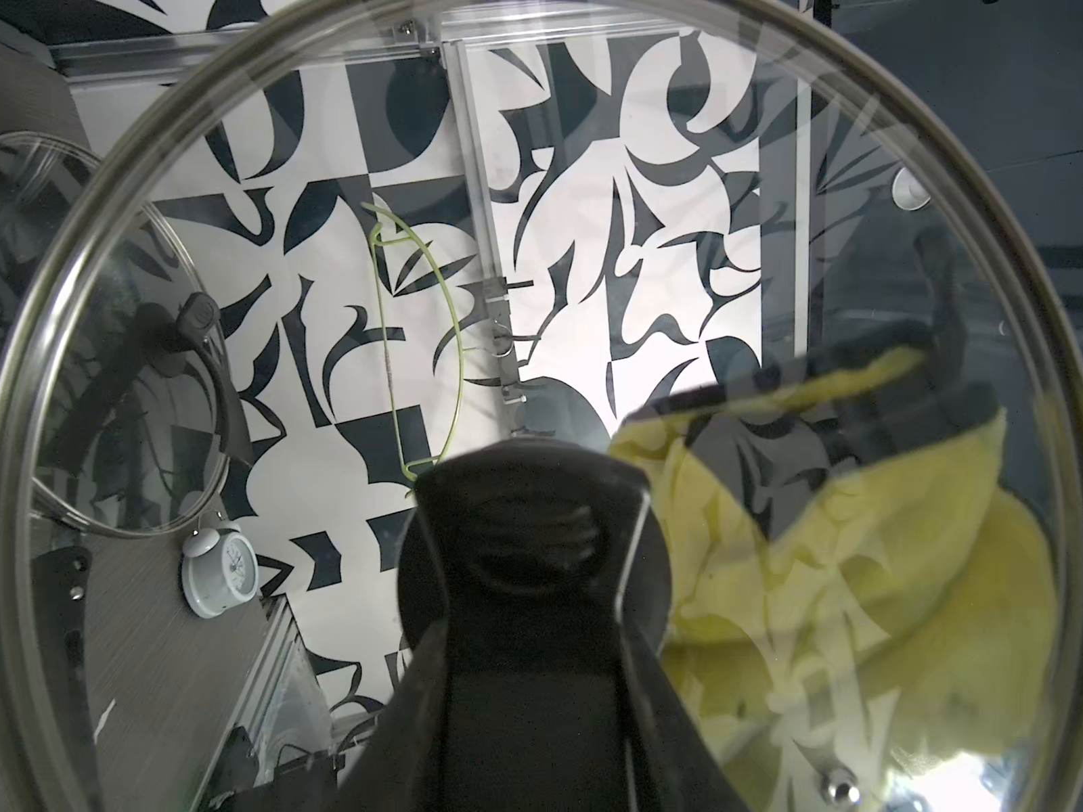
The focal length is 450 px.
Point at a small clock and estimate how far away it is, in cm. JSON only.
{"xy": [217, 570], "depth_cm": 53.0}
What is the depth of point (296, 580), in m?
0.749
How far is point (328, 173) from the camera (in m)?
0.631
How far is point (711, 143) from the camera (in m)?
0.755
